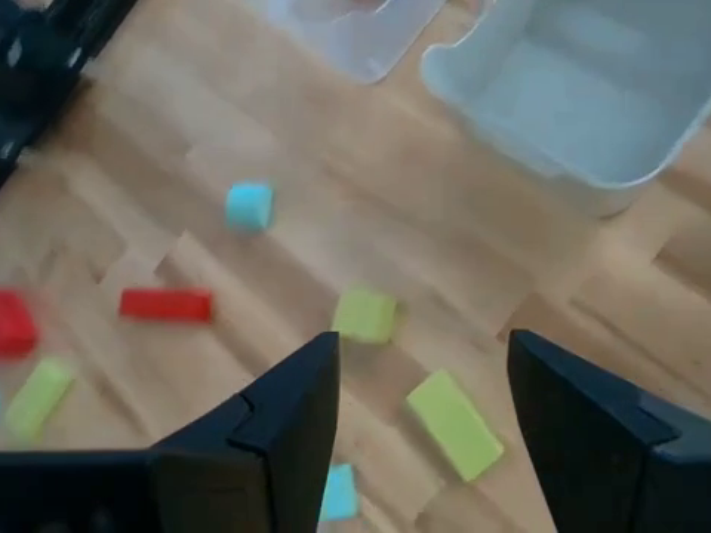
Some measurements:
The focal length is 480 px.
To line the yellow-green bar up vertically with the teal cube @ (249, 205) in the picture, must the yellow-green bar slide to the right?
No.

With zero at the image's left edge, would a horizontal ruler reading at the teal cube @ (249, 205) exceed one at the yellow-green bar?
No.

